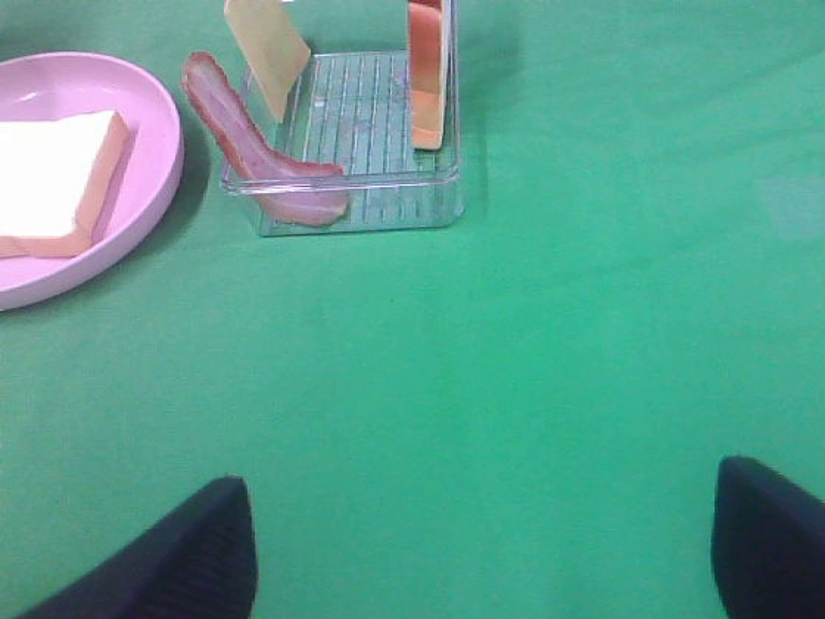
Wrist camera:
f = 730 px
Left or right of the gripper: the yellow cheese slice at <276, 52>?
Left.
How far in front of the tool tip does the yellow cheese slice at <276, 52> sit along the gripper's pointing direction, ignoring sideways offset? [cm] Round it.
41 centimeters.
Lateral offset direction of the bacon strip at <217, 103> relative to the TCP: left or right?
Left.
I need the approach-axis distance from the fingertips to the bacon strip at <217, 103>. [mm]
307 millimeters.
